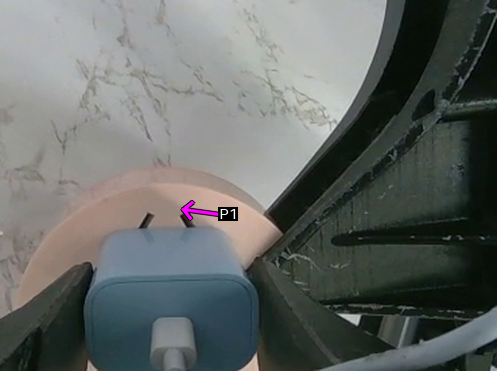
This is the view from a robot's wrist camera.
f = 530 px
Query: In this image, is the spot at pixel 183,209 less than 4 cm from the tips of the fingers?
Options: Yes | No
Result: Yes
